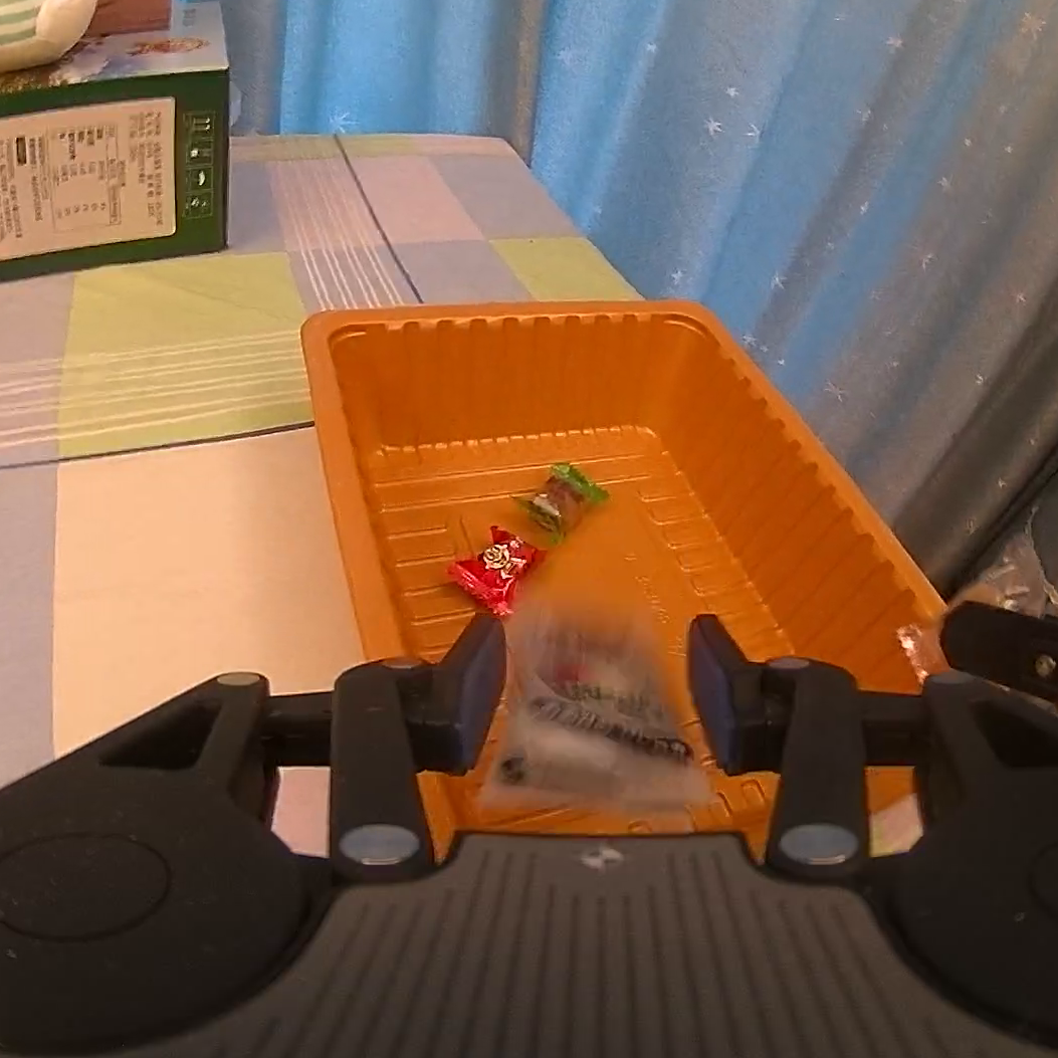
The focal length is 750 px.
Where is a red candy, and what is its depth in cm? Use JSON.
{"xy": [488, 576], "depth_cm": 30.2}
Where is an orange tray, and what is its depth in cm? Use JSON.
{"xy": [444, 413], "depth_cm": 36.2}
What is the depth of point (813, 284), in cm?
100.1
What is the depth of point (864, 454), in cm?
117.4
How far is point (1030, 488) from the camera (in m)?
1.209
